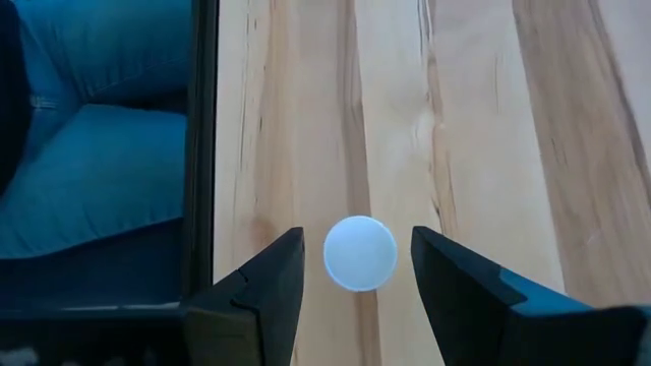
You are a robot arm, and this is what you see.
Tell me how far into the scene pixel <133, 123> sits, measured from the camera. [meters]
0.426m
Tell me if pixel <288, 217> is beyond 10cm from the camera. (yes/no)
Yes
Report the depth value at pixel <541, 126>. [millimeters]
168mm
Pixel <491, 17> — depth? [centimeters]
18.5cm
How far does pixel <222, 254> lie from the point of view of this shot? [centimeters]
19.6cm
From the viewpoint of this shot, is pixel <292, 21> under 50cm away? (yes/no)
Yes
